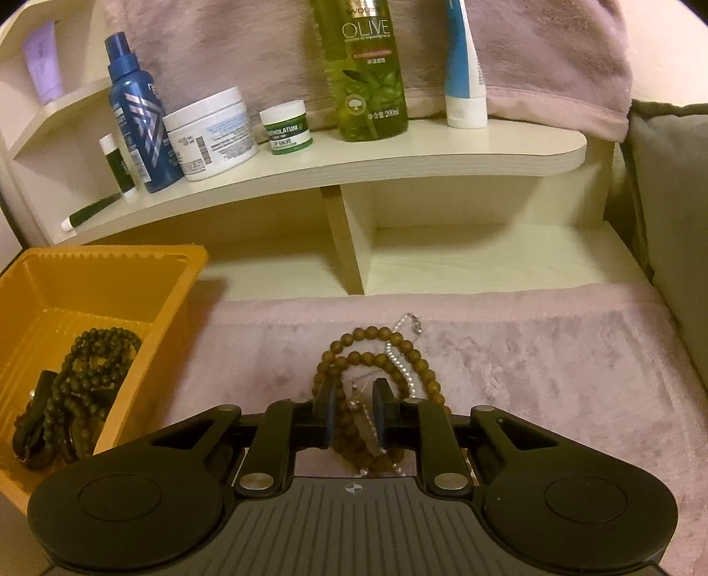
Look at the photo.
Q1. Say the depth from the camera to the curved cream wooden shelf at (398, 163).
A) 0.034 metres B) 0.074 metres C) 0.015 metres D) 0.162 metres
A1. D) 0.162 metres

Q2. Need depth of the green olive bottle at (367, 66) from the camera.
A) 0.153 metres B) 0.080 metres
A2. A) 0.153 metres

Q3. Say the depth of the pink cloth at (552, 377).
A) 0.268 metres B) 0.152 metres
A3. B) 0.152 metres

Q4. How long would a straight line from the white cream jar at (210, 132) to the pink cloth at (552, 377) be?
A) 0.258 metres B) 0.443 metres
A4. A) 0.258 metres

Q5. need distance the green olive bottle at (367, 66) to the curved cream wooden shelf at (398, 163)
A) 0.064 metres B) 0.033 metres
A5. A) 0.064 metres

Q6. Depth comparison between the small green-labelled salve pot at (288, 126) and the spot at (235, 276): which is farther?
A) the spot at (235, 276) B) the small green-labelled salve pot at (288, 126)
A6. A) the spot at (235, 276)

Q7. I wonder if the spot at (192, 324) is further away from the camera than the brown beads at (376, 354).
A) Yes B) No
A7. A) Yes

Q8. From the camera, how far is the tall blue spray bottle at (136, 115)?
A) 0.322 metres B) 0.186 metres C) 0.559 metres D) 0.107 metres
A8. B) 0.186 metres

